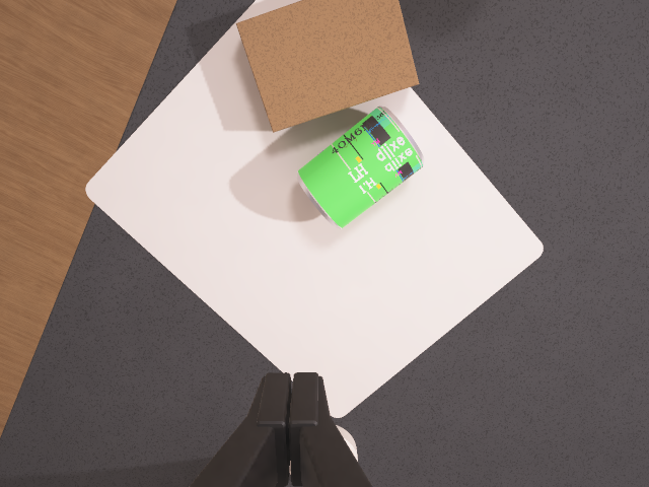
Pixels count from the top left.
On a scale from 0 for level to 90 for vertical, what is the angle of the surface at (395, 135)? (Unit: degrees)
14°
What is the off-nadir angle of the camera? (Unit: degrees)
16°
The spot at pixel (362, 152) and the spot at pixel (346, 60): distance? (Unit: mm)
88 mm
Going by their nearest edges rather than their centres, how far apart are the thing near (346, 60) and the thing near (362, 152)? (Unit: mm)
8 mm
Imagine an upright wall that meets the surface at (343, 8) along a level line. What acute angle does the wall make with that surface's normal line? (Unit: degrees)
0°
